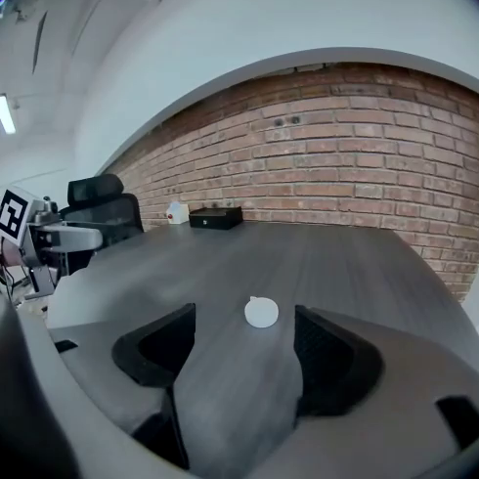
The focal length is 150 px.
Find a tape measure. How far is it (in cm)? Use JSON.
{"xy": [262, 313], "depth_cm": 20.9}
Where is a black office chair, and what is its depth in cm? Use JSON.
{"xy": [106, 208], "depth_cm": 69.0}
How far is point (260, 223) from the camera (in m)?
0.699
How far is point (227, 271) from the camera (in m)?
0.348
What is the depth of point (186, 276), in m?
0.339
